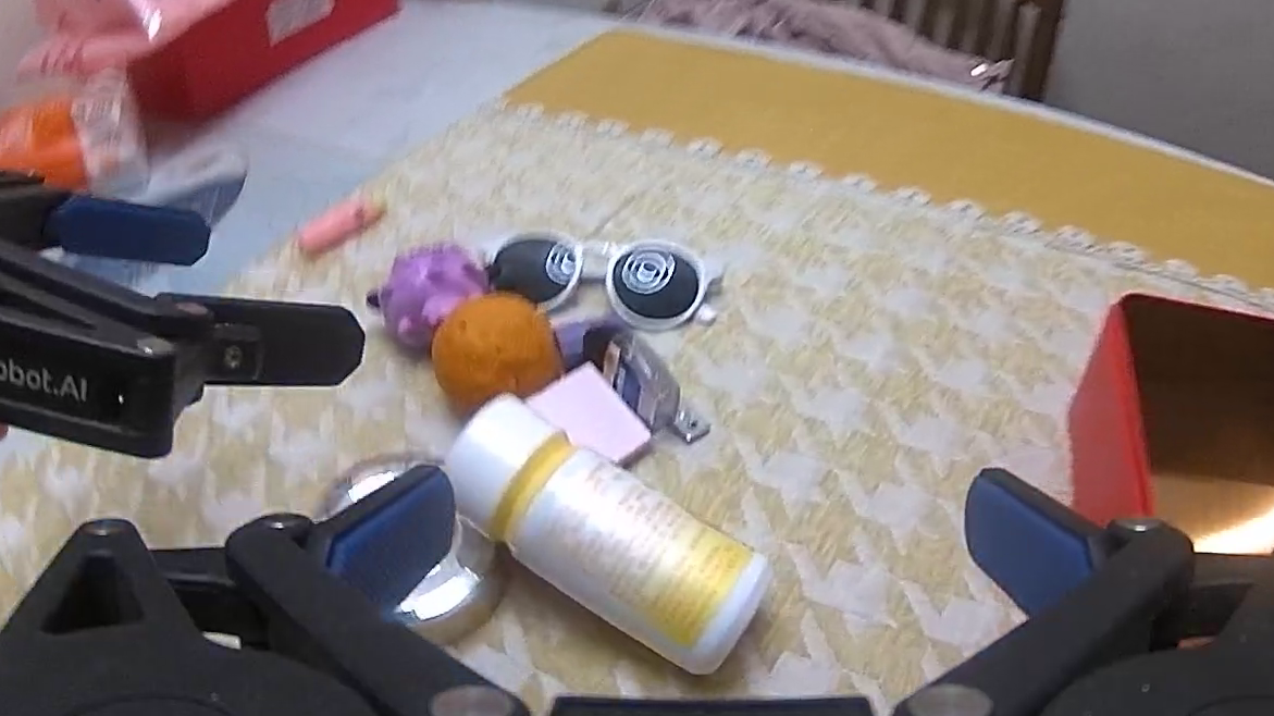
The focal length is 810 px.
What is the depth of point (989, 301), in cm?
41.5
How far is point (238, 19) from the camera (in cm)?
59.5
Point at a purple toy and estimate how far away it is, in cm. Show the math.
Position in the image: (432, 282)
Endpoints: (388, 327), (467, 250)
Size in pixels = sqrt((467 - 388)^2 + (327 - 250)^2) = 110 px
True size ≈ 5.2 cm
Distance = focal length * true size / size in pixels = 810 * 5.2 / 110 = 38.3 cm
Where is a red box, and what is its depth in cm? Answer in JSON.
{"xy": [1241, 429], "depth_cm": 32.7}
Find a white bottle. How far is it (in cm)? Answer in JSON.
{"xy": [589, 528], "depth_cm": 23.8}
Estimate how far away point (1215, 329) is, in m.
0.315
